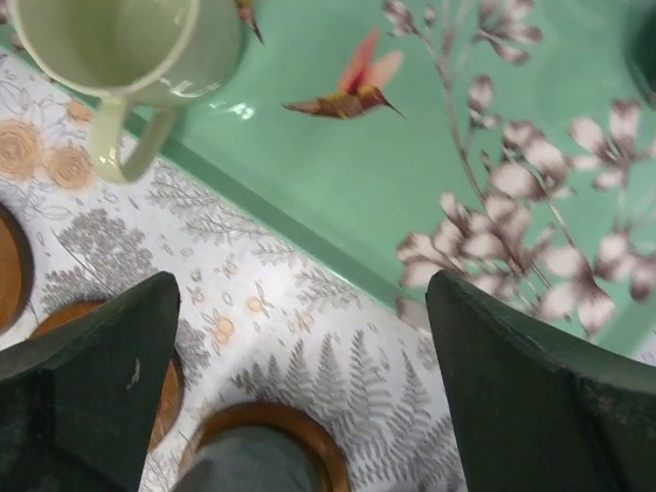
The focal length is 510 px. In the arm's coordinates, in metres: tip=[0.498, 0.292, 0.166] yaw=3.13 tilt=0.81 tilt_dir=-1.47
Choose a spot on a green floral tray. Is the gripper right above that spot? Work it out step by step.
Green floral tray: pixel (429, 132)
Where the gripper would land: (336, 230)
Offset right in the image ≈ 0.053 m
Offset up in the image ≈ 0.057 m
Image right, in the arm's axes = (cos(yaw), sin(yaw)) = (cos(3.13), sin(3.13)) = (-1.000, 0.012)
Image up, in the arm's axes = (-sin(yaw), cos(yaw)) = (-0.012, -1.000)
Move = offset right × image right + offset up × image up = 0.053 × (-1.000, 0.012) + 0.057 × (-0.012, -1.000) = (-0.054, -0.056) m
Goal = tip + move = (0.498, 0.292) + (-0.054, -0.056) = (0.444, 0.236) m
Length of the move = √((-0.054)² + (-0.056)²) = 0.078 m
Lined up (within 0.02 m)? 0.078 ≥ 0.02, so no
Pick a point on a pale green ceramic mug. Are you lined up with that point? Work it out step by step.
Pale green ceramic mug: pixel (123, 6)
Where the gripper would land: (336, 230)
Offset right in the image ≈ -0.127 m
Offset up in the image ≈ 0.136 m
Image right, in the arm's axes = (cos(yaw), sin(yaw)) = (cos(3.13), sin(3.13)) = (-1.000, 0.012)
Image up, in the arm's axes = (-sin(yaw), cos(yaw)) = (-0.012, -1.000)
Move = offset right × image right + offset up × image up = -0.127 × (-1.000, 0.012) + 0.136 × (-0.012, -1.000) = (0.125, -0.138) m
Goal = tip + move = (0.498, 0.292) + (0.125, -0.138) = (0.623, 0.154) m
Length of the move = √(0.125² + (-0.138)²) = 0.186 m
Lined up (within 0.02 m)? 0.186 ≥ 0.02, so no
